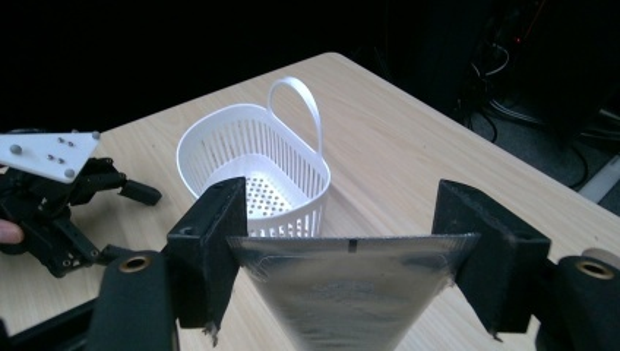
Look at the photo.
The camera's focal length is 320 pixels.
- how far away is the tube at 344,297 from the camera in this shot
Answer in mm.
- About 76 mm.
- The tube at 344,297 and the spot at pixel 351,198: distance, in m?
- About 0.322 m apart.
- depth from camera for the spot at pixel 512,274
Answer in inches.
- The camera is 2.6 in from the spot at pixel 512,274.
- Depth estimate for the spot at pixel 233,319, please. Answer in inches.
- I'd estimate 11.6 in.
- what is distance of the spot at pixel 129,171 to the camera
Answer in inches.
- Roughly 16.7 in.
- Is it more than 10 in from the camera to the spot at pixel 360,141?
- Yes
